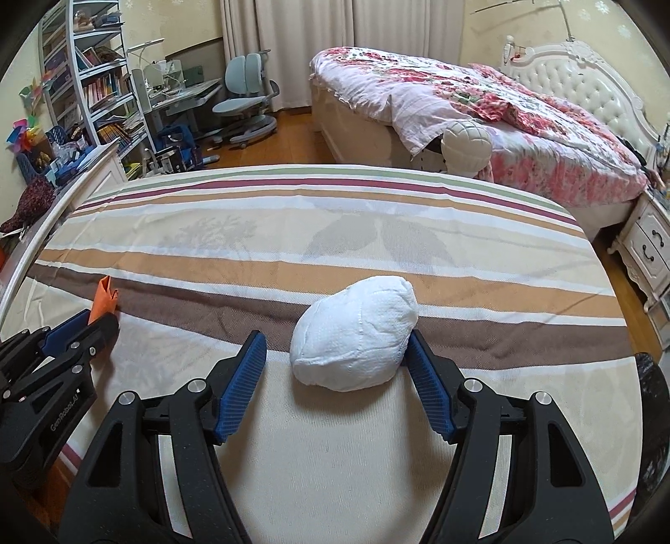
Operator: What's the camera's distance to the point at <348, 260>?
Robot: about 16.6 cm
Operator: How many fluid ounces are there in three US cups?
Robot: 24 fluid ounces
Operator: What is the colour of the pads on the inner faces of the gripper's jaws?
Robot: Blue
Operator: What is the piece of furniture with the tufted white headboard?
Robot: A bed
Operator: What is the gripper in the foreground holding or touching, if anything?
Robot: A white, rounded, wrinkled object
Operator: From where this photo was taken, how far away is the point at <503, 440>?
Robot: about 8.7 cm
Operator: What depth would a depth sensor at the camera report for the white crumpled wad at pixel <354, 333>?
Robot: about 9.5 cm
